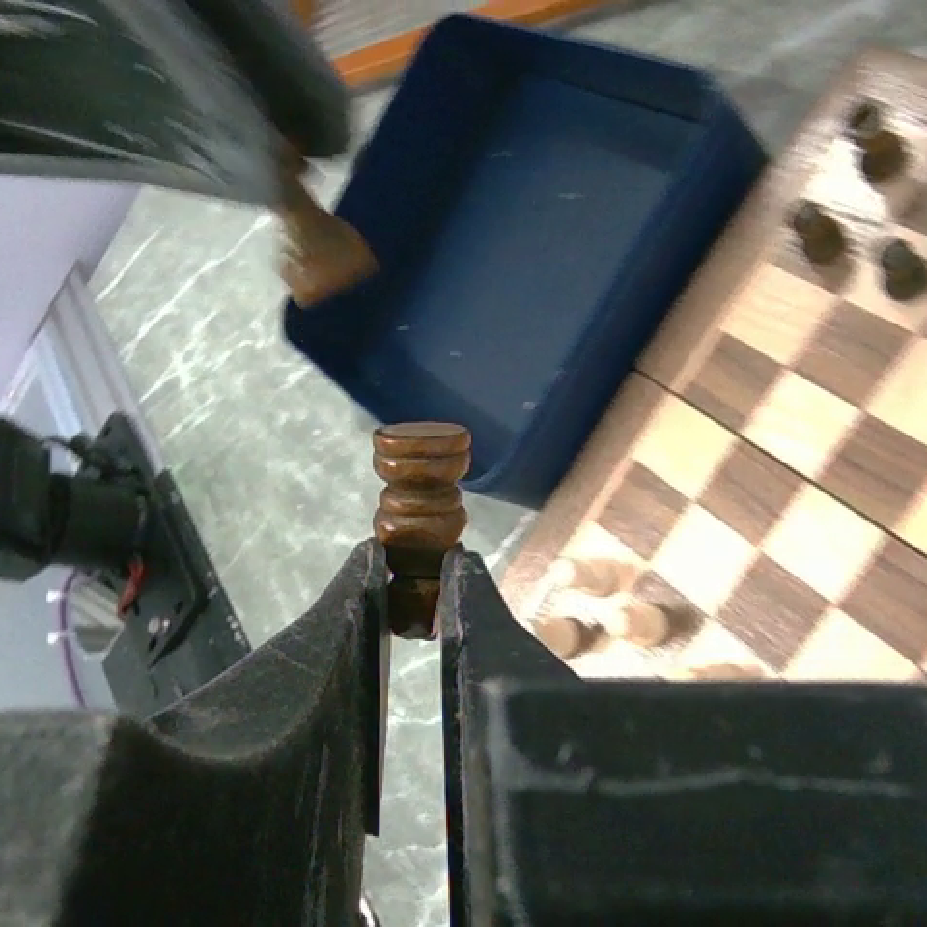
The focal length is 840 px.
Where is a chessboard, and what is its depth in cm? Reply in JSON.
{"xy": [895, 491], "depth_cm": 26.8}
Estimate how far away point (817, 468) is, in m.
0.28
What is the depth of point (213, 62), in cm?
12.0
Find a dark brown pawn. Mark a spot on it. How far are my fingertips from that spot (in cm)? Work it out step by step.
Where the fingertips would meet: at (424, 565), depth ≈ 14.9 cm
Dark brown pawn: at (421, 449), depth ≈ 13.9 cm
Ahead = object depth - fingertip depth = 13.9 - 14.9 = -1.0 cm
Right of the fingertips ≈ 0.0 cm
Down from the fingertips ≈ -2.0 cm
Total distance = sqrt(ahead^2 + right^2 + down^2) = sqrt((-1.0)^2 + 0.0^2 + (-2.0)^2) = 2.2 cm
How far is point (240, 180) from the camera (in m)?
0.13
